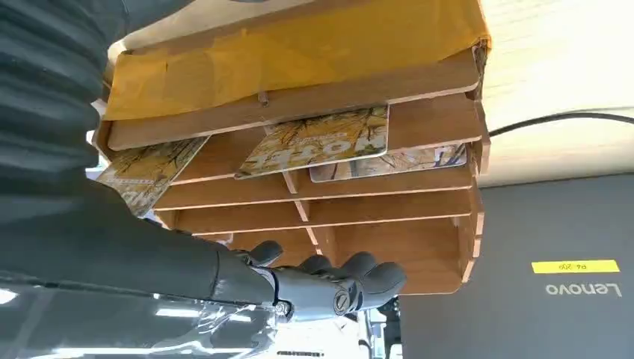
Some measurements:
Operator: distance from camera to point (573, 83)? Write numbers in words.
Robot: Twenty-three centimetres.
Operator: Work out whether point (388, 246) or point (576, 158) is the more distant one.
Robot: Point (576, 158).
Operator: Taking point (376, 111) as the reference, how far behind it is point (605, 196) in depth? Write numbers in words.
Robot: Twenty-three centimetres.
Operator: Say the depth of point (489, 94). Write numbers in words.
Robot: Twenty-five centimetres.
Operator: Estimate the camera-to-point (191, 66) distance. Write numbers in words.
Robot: Eighteen centimetres.
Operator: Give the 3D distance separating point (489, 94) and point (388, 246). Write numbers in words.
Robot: Fourteen centimetres.
